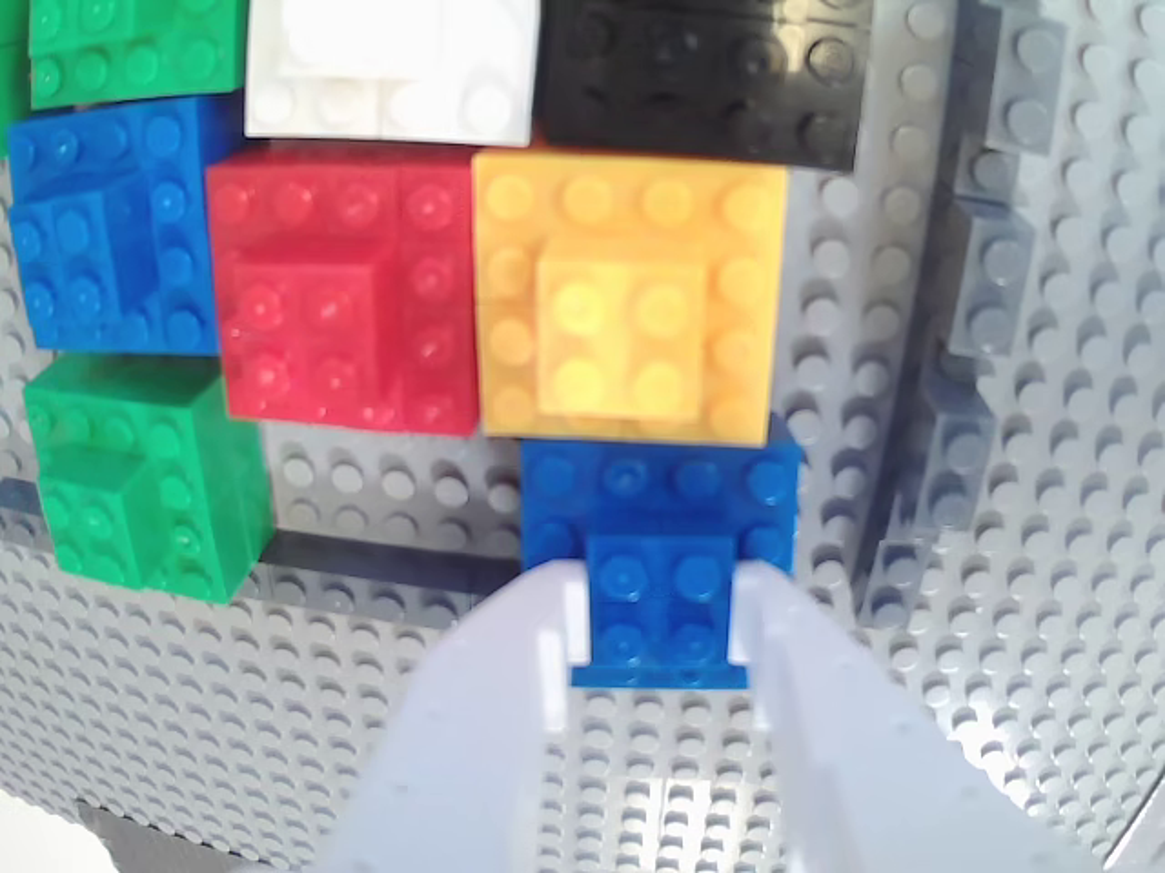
Prompt: I'm wondering whether the orange brick located at [628, 301] is less wide than 2 cm. Answer yes or no.
Response: No.

Prompt: Give the depth of the baseplate located at [1020, 602] relative to the camera.
Response: 14.7 cm.

Prompt: What's the depth of the orange brick located at [628, 301] in this frame?
Response: 9.7 cm.

